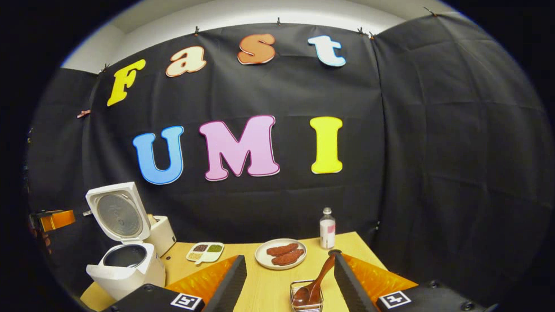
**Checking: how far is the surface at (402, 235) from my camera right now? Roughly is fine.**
68 cm.

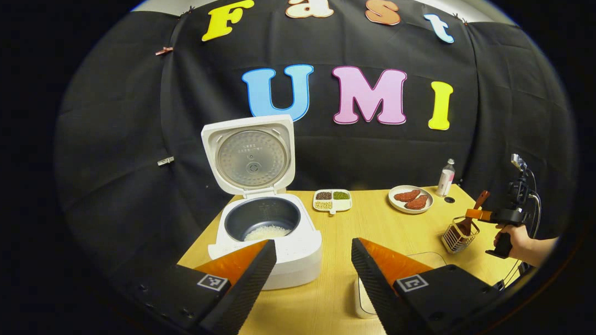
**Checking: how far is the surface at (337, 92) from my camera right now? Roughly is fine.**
68 cm.

